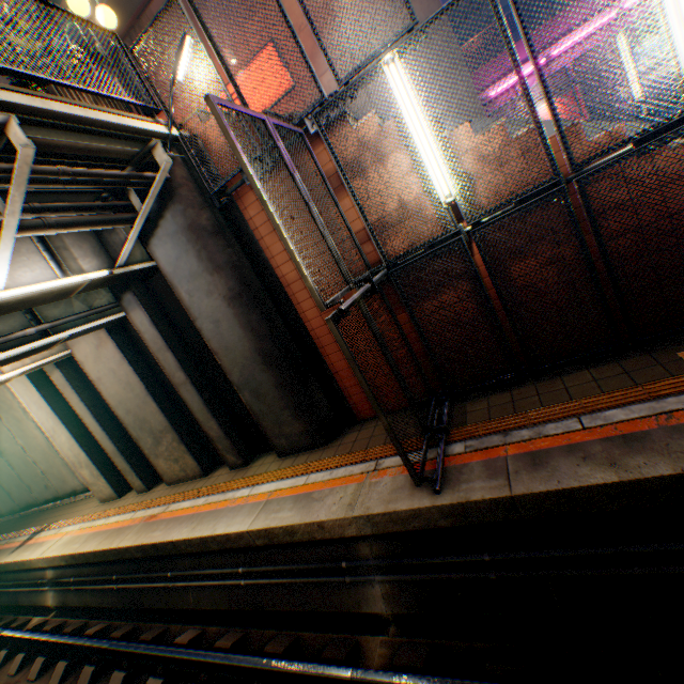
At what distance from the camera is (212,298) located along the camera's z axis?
6.26m

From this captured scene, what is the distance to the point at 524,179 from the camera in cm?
430

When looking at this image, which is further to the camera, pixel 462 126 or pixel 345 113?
pixel 345 113

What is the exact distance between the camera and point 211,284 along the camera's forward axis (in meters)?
6.15

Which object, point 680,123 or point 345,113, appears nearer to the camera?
point 680,123

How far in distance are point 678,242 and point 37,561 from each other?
1516 cm

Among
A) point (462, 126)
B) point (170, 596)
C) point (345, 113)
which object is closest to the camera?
point (462, 126)

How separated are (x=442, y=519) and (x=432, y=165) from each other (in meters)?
4.41

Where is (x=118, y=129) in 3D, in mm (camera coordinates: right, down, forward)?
(-3107, -2944, 4746)

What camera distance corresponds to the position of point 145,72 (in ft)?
17.8

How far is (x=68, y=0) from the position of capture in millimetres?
5043

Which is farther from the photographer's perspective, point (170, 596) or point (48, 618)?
point (48, 618)

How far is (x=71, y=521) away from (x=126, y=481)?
7.21 feet

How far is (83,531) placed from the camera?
9148 mm

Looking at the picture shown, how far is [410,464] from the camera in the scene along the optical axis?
416 centimetres

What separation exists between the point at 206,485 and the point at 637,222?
29.6 ft

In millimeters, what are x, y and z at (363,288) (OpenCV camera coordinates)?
(280, -689, 4367)

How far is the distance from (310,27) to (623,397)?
237 inches

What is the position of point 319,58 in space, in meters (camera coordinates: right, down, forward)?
(-0.81, -10.00, 12.05)

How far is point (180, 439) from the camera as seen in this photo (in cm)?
819

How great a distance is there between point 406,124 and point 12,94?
4419mm

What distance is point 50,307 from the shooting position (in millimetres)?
6340

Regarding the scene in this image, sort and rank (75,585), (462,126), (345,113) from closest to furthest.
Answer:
(462,126) → (345,113) → (75,585)
